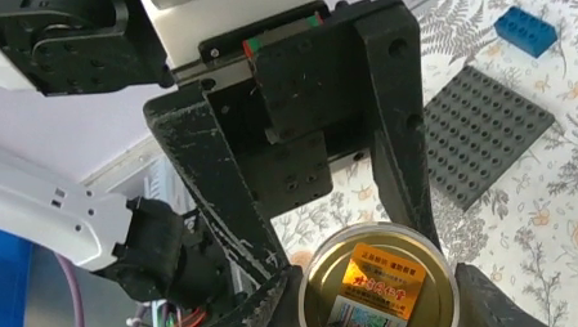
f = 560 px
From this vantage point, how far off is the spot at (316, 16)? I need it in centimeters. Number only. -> 20.9
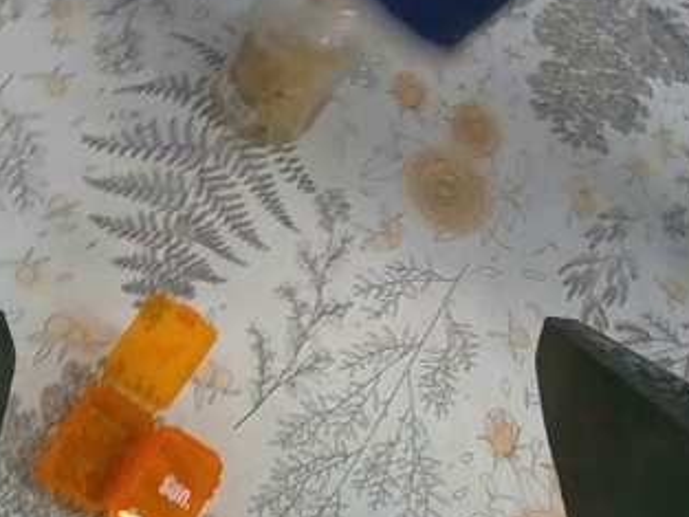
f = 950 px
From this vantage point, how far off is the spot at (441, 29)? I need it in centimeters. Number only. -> 20.7
